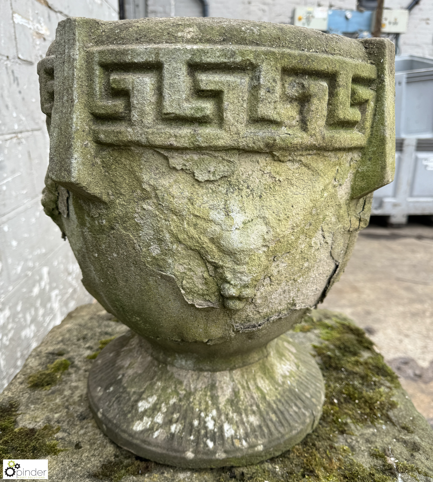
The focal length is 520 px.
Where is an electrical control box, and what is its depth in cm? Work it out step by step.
Location: (393, 21)
Opposite edges: (371, 24), (408, 19)
Apparent span = √((408 - 371)² + (24 - 19)²) = 37 px
Real span ≈ 16.1 cm
Depth = focal length · real span / apparent span = 520 · 16.1 / 37 = 226.3 cm
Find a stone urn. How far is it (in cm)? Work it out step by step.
Location: (210, 217)
Opposite edges: (200, 466), (220, 21)
Apparent span = √((220 - 200)² + (466 - 21)²) = 445 px
Real span ≈ 51.5 cm
Depth = focal length · real span / apparent span = 520 · 51.5 / 445 = 60.2 cm
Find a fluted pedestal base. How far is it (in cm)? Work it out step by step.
Location: (205, 405)
Opposite edges: (90, 401), (319, 407)
Apparent span = √((319 - 90)² + (407 - 401)²) = 229 px
Real span ≈ 32.2 cm
Depth = focal length · real span / apparent span = 520 · 32.2 / 229 = 73.1 cm
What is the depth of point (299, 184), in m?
0.602
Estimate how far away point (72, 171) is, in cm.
57.0
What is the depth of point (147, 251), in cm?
60.5
